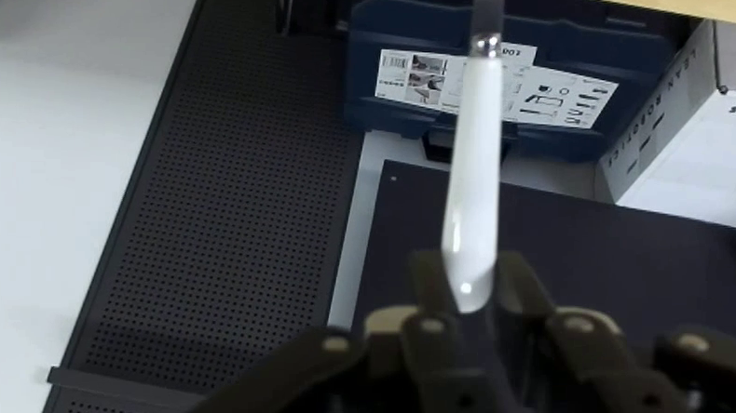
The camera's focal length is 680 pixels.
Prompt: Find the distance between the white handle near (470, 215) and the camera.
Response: 0.157 m

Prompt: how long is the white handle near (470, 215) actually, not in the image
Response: 0.059 m

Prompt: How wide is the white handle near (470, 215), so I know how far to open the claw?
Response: 0.011 m

